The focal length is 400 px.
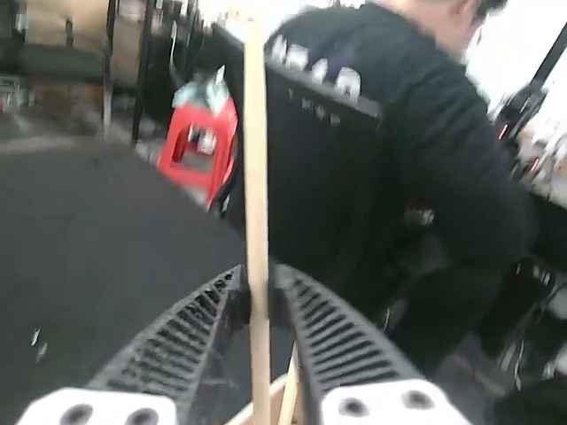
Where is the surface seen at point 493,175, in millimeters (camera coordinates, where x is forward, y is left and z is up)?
(496, -264, 39)

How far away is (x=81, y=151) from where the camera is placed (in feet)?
1.762

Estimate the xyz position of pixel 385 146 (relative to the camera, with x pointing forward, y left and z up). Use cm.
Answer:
(53.7, -14.3, 8.1)

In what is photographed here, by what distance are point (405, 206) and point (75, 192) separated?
426 millimetres

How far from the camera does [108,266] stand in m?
0.389

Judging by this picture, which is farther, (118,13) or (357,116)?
(118,13)

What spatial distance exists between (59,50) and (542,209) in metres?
1.740

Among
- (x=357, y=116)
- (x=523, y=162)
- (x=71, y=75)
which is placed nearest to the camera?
(x=357, y=116)

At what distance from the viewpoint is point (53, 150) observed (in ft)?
1.717

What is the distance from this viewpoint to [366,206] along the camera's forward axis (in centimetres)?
56.8

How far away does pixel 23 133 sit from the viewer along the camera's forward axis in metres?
1.649

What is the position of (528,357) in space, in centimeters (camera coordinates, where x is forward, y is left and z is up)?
(134.8, -83.8, -50.2)

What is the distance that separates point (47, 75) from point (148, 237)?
133.4 cm

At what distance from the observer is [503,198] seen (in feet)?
1.645

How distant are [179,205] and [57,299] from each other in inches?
7.26

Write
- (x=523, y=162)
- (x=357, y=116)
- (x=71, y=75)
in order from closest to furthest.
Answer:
(x=357, y=116)
(x=523, y=162)
(x=71, y=75)

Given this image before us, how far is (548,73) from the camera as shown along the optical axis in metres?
1.102

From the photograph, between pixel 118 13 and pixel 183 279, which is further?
pixel 118 13

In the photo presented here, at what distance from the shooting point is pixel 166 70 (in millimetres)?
1859

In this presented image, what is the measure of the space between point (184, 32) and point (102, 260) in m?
1.633

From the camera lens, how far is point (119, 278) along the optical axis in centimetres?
37.9

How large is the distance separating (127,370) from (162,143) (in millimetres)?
1901

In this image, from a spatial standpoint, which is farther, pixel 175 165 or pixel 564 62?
pixel 175 165
